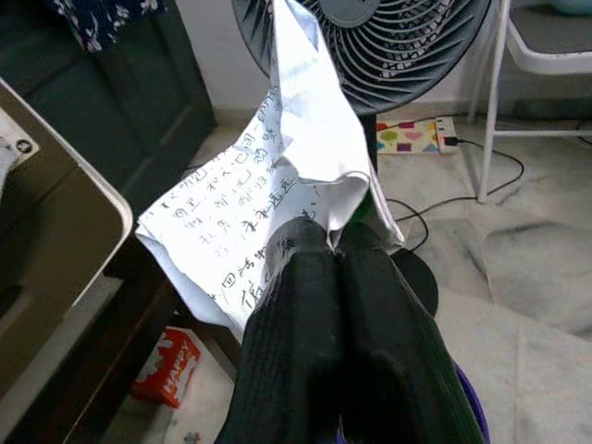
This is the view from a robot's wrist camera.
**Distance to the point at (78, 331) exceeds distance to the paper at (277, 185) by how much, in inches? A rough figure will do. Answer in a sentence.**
The camera's distance to the point at (78, 331) is greater than its distance to the paper at (277, 185) by 12 inches.

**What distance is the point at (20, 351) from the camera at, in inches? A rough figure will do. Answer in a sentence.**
From the lens, the point at (20, 351) is about 12 inches away.

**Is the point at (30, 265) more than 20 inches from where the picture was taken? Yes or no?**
no

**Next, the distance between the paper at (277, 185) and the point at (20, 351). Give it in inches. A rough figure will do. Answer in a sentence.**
The estimated distance from the point at (20, 351) to the paper at (277, 185) is 12 inches.

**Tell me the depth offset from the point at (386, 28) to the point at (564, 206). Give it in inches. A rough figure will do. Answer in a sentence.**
Along the depth axis, the point at (564, 206) lies beyond the point at (386, 28) by 23 inches.

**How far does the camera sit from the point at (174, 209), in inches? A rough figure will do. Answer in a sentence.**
The distance between the lens and the point at (174, 209) is 5 inches.

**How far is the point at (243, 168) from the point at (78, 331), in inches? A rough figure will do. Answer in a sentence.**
The 3D distance between the point at (243, 168) and the point at (78, 331) comes to 16 inches.

